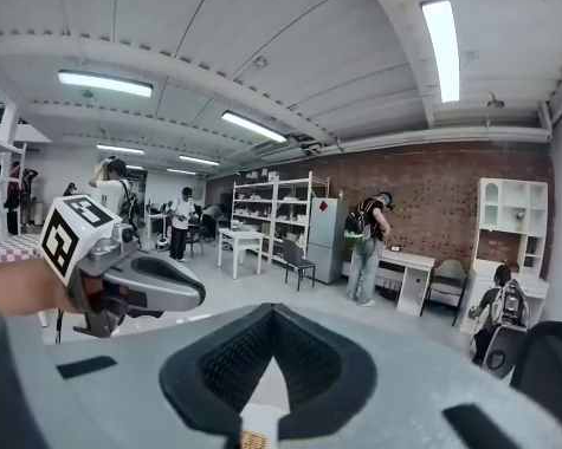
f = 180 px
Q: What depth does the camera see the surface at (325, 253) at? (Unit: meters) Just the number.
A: 3.01
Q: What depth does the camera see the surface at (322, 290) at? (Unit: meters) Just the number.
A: 2.81
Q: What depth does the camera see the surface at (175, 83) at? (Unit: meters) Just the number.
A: 1.79
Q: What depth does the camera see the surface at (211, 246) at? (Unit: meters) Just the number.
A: 5.08
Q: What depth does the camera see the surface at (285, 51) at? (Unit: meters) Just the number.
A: 1.35
